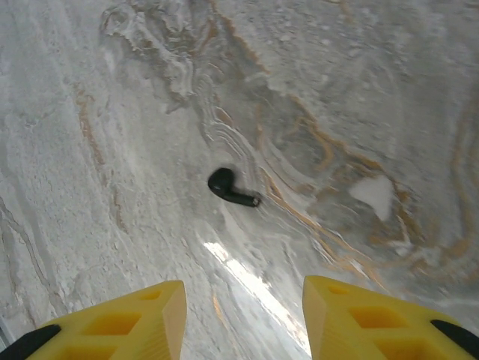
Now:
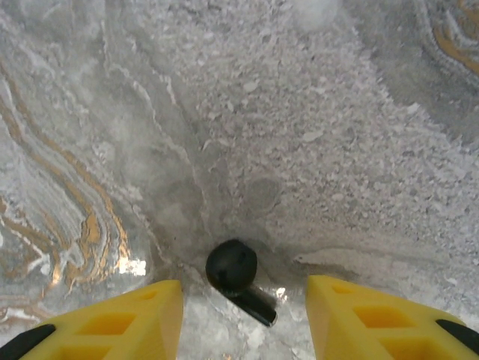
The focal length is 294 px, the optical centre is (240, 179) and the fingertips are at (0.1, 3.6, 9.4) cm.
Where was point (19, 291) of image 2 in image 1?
[369, 253]
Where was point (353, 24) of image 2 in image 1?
out of view
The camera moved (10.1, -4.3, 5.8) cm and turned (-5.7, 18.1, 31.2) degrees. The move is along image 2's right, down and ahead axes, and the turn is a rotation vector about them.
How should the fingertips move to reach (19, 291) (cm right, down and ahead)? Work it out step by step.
In image 1: (369, 253)
Lens distortion: small
Without the rotation = (369, 253) rotated by (5.7, -18.1, -31.2) degrees = (282, 172)
Shift in x = 282 − 19 = 263 px
Pixels from centre = 282 − 240 = 42 px
Depth = (focal length × move right − pixels from centre × move ahead) ÷ shift = (294 × 10.1 − 42 × 5.8) ÷ 263 = (2969.4 − 243.6) ÷ 263 = 2725.8 ÷ 263 = 10.4 cm
Right of the camera ≈ -8.0 cm
Down from the camera ≈ 4.0 cm
Offset = (right, down, depth) − fingertips = (-8.0, 4.0, 10.4) − (0.1, 3.6, 9.4) = (-8.1, 0.4, 1.0) cm
Between the fingers? no
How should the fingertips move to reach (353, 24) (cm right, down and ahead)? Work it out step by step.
In image 1: out of view, so can't triangulate
Estimated depth ≈ 7.9 cm
Right of the camera = (x − centre x) × depth ÷ focal length = (353 − 240) × 7.9 ÷ 294 = 3.0 cm
Down from the camera = (y − centre y) × depth ÷ focal length = (24 − 179) × 7.9 ÷ 294 = -4.2 cm
Offset = (right, down, depth) − fingertips = (3.0, -4.2, 7.9) − (0.1, 3.6, 9.4) = (2.9, -7.8, -1.5) cm
Between the fingers? no
